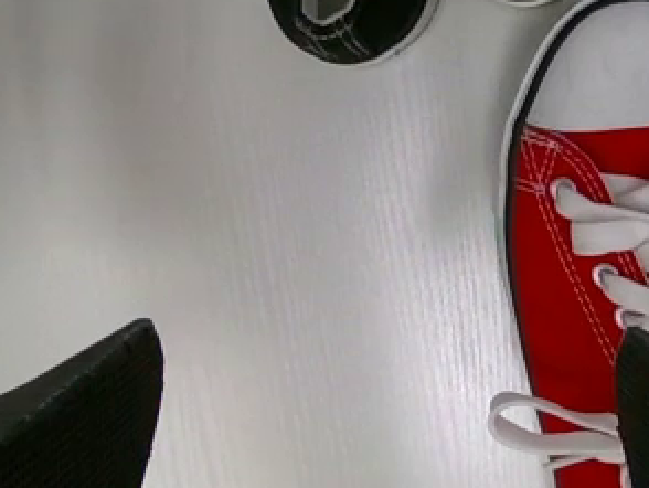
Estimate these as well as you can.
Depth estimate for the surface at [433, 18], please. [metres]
Close to 0.325 m.
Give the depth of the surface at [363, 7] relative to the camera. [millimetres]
Depth: 262 mm.
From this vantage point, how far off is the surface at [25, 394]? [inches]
It's roughly 4.4 in from the lens.
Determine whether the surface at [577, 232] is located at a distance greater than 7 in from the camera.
yes
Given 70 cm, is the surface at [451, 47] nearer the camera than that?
yes
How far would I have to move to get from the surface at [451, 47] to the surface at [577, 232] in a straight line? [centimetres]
Roughly 9.2 cm in a straight line.
